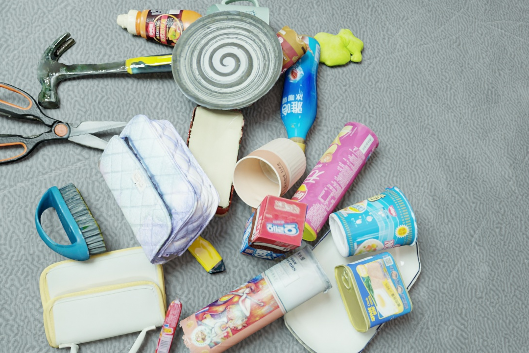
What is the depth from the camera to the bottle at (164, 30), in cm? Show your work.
Opposite edges: (117, 17), (200, 17)
Real span across the line of sight ≈ 14.4 cm
Span in the image = 200 − 117 = 83 px
Focal length ≈ 450 px
Distance from the camera = focal length × real span ÷ span in the image = 450 × 14.4 ÷ 83 = 78.1 cm
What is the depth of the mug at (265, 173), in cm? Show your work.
Opposite edges: (235, 191), (303, 151)
Real span across the line of sight ≈ 12.6 cm
Span in the image = √((303 − 235)² + (191 − 151)²) = 79 px
Distance from the camera = focal length × real span ÷ span in the image = 450 × 12.6 ÷ 79 = 71.8 cm
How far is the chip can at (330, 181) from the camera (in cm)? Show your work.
Opposite edges: (374, 133), (303, 239)
Real span across the line of sight ≈ 21.4 cm
Span in the image = √((374 − 303)² + (239 − 133)²) = 128 px
Distance from the camera = focal length × real span ÷ span in the image = 450 × 21.4 ÷ 128 = 75.2 cm
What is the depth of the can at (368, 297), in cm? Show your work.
Opposite edges: (360, 260), (385, 322)
Real span across the line of sight ≈ 10.1 cm
Span in the image = √((385 − 360)² + (322 − 260)²) = 67 px
Distance from the camera = focal length × real span ÷ span in the image = 450 × 10.1 ÷ 67 = 67.8 cm
